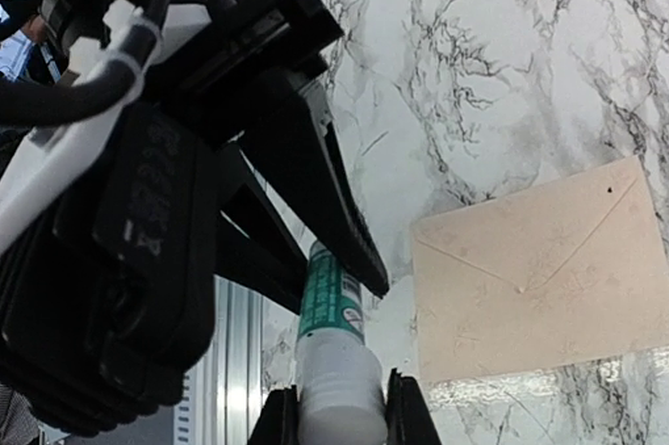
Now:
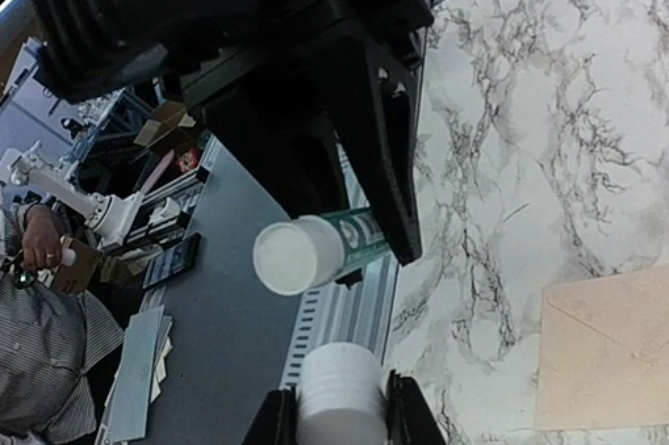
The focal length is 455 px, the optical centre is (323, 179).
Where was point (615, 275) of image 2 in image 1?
[489, 200]
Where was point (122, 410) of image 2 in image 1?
hidden
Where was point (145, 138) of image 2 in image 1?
hidden
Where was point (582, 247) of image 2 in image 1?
[449, 173]
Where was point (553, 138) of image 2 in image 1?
[410, 56]
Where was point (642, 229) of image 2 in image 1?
[514, 145]
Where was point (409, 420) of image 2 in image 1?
on the gripper
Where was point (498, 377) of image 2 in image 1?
[376, 327]
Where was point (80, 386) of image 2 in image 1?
hidden
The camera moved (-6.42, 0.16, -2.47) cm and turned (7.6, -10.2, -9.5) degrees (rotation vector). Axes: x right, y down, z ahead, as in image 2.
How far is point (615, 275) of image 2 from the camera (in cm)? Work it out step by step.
Same point in image 1: (489, 200)
Lens distortion: too large to triangulate
Depth: about 28.0 cm
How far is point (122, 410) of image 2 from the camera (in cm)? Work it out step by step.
Same point in image 1: hidden, so can't triangulate
Depth: about 61.9 cm
